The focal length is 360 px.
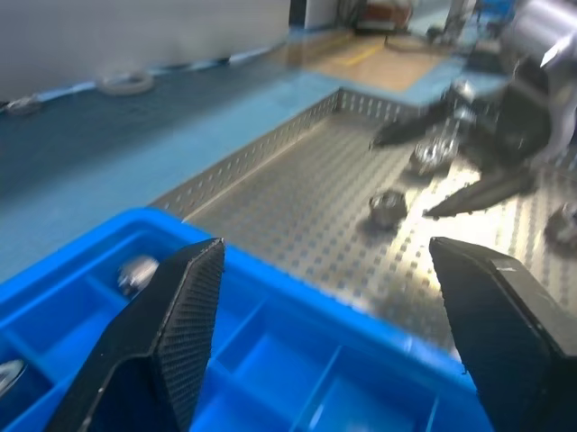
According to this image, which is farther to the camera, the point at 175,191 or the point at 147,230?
the point at 175,191

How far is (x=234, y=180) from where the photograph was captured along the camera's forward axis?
39.8 centimetres

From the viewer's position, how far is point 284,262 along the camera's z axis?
311mm

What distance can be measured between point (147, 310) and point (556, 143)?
26.5 cm

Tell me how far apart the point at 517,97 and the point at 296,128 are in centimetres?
28.3

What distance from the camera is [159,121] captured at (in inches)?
20.09

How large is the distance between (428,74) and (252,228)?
0.610 m

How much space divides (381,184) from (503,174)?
0.581 feet

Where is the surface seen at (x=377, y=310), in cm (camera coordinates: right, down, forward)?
(7.0, 7.0, 27.5)

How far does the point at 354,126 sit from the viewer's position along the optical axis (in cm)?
52.4

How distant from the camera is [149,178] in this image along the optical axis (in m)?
0.391

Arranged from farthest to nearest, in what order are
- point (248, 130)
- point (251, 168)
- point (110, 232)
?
point (248, 130) > point (251, 168) > point (110, 232)

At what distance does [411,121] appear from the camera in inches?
11.34

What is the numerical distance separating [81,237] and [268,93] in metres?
0.457

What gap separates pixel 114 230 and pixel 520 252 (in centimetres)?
34.6

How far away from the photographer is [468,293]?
0.269 ft

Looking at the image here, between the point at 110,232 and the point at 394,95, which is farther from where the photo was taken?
the point at 394,95

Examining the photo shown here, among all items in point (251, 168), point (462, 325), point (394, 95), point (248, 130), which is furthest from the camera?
point (394, 95)

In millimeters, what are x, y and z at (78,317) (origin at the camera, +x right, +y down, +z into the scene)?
(-137, 64, 229)

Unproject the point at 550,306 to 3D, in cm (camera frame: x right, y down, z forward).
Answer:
(5.0, 1.6, 6.6)

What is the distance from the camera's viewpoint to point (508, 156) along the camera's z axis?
0.246m

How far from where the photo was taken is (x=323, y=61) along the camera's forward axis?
790mm

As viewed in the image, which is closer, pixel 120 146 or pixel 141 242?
pixel 141 242
